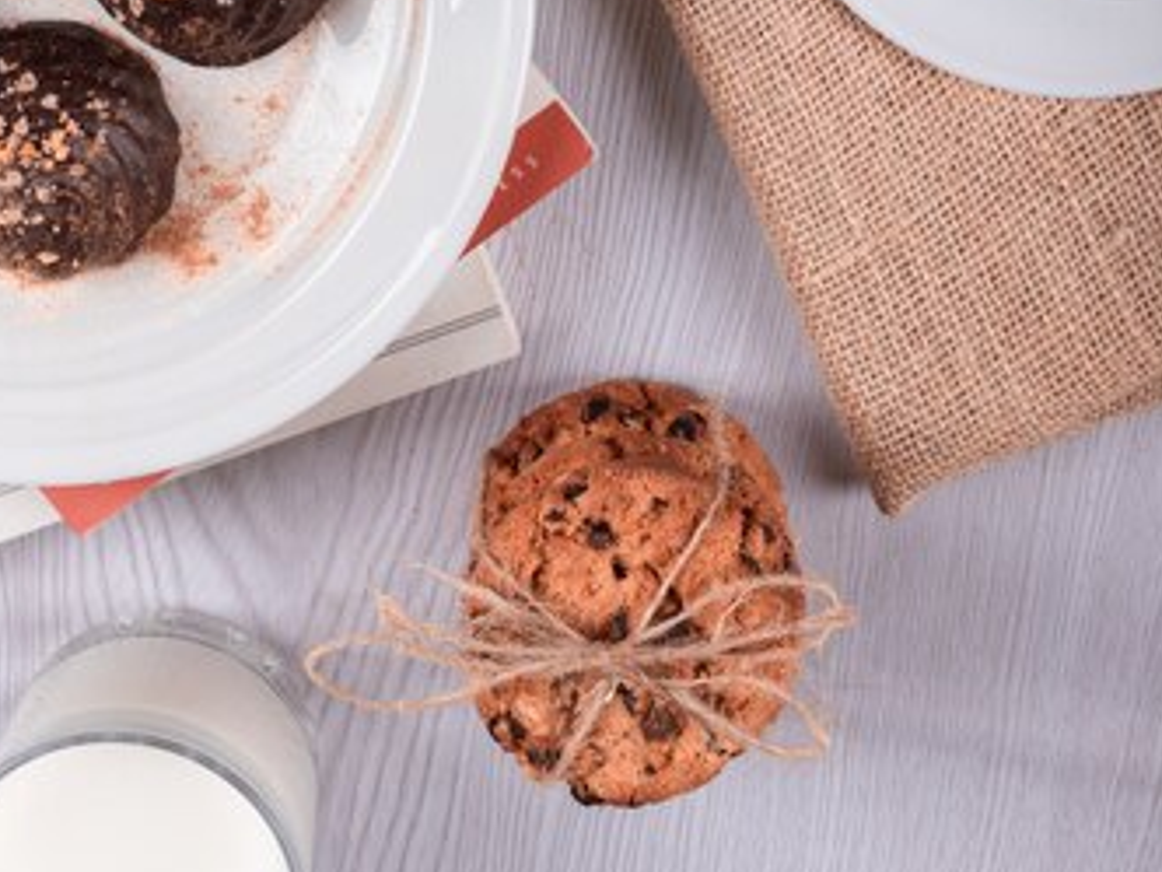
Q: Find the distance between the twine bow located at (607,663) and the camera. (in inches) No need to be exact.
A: 26 inches or so.
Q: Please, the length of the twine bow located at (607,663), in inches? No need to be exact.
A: 4 inches.
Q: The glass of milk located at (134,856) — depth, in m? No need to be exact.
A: About 0.73 meters from the camera.
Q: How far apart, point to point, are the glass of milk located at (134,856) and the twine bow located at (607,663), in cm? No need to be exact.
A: 14 centimeters
